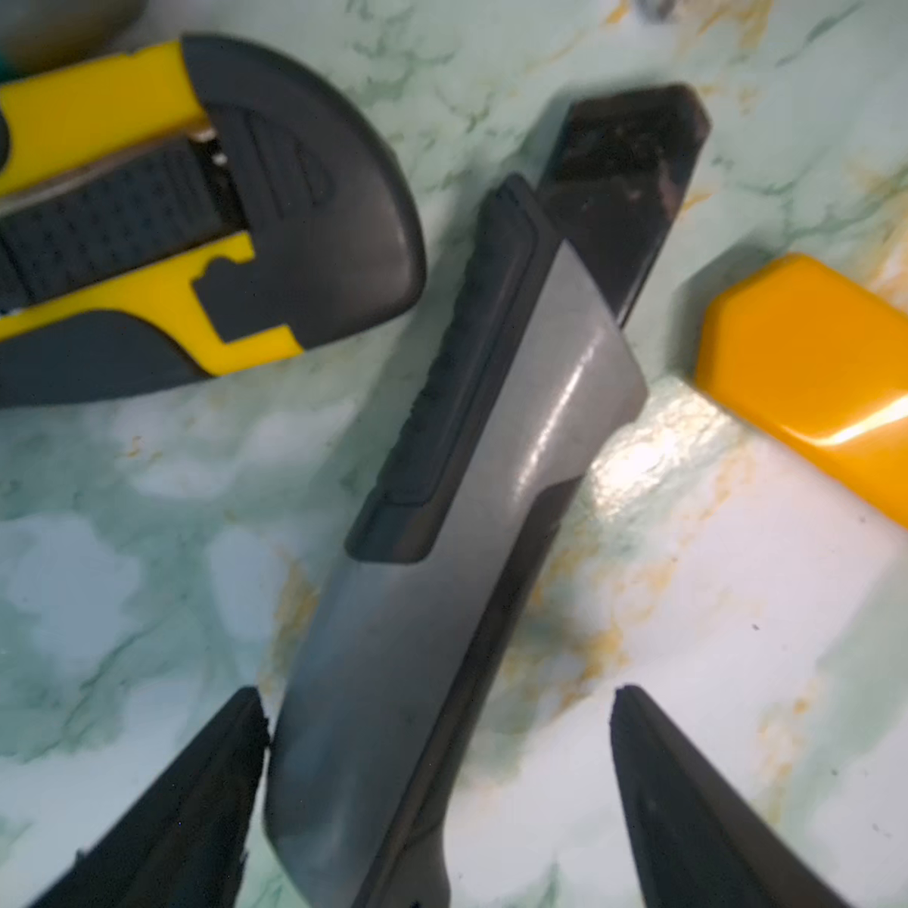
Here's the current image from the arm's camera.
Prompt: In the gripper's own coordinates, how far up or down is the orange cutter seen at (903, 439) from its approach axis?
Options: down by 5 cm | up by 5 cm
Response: up by 5 cm

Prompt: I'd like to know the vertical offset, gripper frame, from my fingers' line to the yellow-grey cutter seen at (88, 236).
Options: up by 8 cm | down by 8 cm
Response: up by 8 cm

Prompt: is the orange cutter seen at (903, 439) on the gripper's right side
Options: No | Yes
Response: Yes

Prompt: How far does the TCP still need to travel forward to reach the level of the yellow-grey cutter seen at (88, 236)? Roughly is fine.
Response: 1 cm

